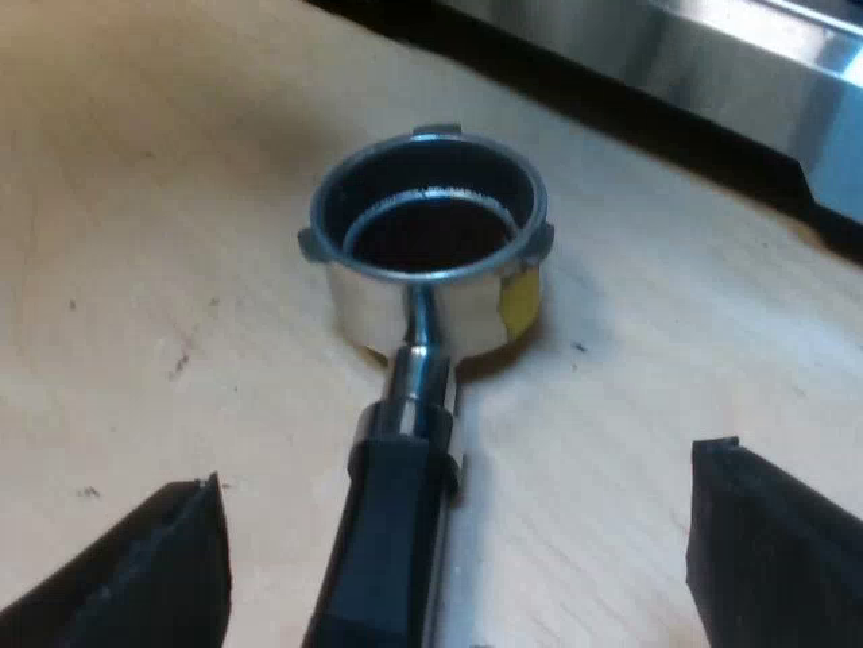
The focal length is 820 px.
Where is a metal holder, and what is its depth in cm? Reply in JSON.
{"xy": [429, 232], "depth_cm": 22.6}
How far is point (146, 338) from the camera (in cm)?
23.4
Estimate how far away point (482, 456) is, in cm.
20.9
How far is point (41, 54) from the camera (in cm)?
31.5
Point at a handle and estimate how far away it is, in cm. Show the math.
Pixel: (375, 600)
Opposite edges: (337, 537), (437, 558)
Apparent size = √((437 - 337)² + (558 - 537)²) = 102 px
Real size ≈ 2.1 cm
Distance from the camera = focal length × real size / apparent size = 820 × 2.1 / 102 = 16.9 cm
